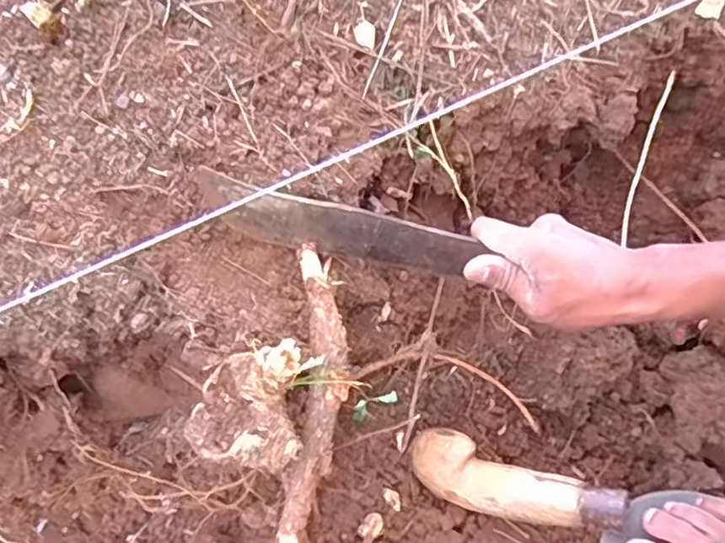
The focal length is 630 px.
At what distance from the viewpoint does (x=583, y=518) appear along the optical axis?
43.7 cm

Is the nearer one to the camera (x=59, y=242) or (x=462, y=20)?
(x=59, y=242)

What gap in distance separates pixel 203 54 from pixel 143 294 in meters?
0.160

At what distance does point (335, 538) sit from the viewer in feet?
1.504

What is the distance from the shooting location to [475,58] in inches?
17.08

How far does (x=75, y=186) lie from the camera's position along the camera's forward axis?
1.250 feet

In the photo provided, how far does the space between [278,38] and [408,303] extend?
0.702ft

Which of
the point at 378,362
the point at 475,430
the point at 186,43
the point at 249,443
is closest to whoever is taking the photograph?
the point at 249,443

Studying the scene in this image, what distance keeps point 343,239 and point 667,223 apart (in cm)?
34.5

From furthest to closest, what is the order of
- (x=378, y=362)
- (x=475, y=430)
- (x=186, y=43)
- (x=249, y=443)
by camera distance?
(x=475, y=430) > (x=378, y=362) > (x=186, y=43) > (x=249, y=443)

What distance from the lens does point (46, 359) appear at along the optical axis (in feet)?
1.242

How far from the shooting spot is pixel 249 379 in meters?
0.354

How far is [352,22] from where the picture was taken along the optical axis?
1.403 feet

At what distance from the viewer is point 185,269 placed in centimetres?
39.4

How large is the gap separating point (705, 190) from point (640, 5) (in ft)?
0.623

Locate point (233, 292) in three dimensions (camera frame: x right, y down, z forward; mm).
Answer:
(-81, 13, 393)

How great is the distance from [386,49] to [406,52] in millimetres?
14

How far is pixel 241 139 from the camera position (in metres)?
0.407

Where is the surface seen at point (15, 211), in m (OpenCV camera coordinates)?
(-0.206, -0.036, 0.372)

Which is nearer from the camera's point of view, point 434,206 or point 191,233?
point 191,233

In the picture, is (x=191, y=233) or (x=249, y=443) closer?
(x=249, y=443)

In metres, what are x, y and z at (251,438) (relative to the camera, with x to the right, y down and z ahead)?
(-0.062, 0.094, 0.351)

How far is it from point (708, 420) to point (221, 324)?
37.1 cm
